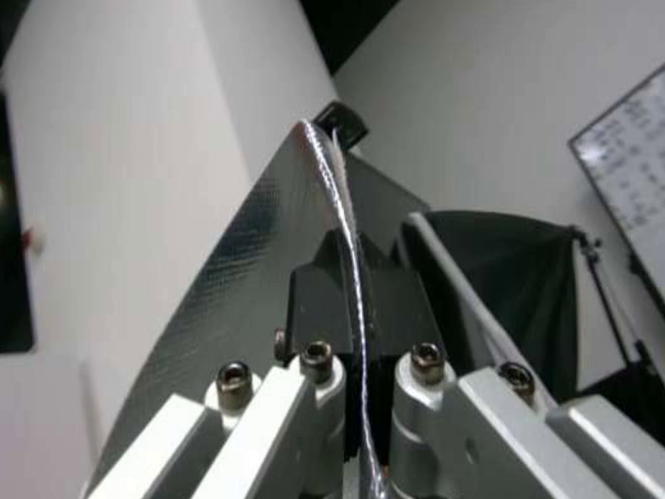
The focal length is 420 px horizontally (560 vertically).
Looking at pixel 643,213 and pixel 449,2, the one further back is pixel 449,2.
The scene depth at pixel 506,117 is nine feet.
The depth of pixel 278,117 is five feet.
From the lens, pixel 467,232 is about four feet away.
Of pixel 485,46 and pixel 117,204, the shallower in depth is pixel 117,204.
